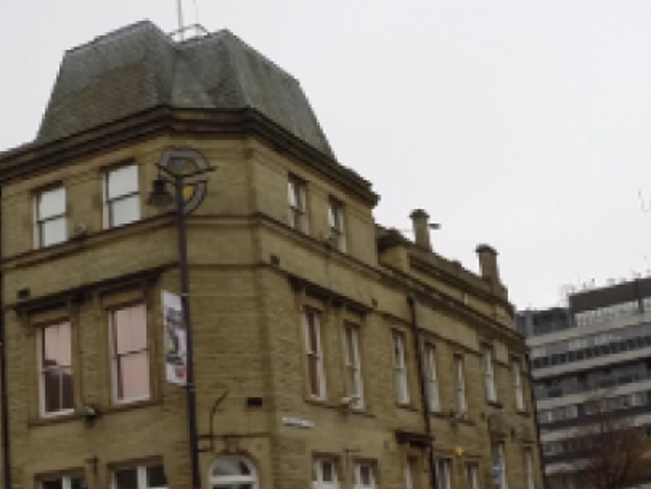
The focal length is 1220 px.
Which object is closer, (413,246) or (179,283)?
(179,283)

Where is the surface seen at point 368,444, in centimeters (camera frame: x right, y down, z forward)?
(119, 553, 3408)

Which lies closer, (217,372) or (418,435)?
(217,372)

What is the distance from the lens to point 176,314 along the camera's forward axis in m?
26.5

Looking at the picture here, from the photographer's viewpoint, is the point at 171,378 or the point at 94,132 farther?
the point at 94,132

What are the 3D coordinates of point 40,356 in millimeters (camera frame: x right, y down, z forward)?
(-7492, 2945, 31893)

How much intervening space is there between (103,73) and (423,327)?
13530 mm

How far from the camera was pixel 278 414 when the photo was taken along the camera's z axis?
96.9ft

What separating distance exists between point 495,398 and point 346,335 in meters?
13.6

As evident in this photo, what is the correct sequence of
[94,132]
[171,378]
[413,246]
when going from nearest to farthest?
[171,378]
[94,132]
[413,246]

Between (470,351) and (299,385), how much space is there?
15.0 meters

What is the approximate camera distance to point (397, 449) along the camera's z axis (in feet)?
118

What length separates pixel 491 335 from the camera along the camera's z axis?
47.9 m

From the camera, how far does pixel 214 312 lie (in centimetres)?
2980

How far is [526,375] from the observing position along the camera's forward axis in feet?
174

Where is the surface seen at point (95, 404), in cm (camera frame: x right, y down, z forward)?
(-575, 400, 3040)

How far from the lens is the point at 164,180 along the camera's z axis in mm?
27918

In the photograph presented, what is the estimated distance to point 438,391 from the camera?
4073 cm

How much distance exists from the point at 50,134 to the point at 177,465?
11.0 meters

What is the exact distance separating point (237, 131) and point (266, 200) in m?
1.94

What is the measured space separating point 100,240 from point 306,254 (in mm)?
5559

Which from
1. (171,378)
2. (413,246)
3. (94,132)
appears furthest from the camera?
(413,246)

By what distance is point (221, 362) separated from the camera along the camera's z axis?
29.5 metres
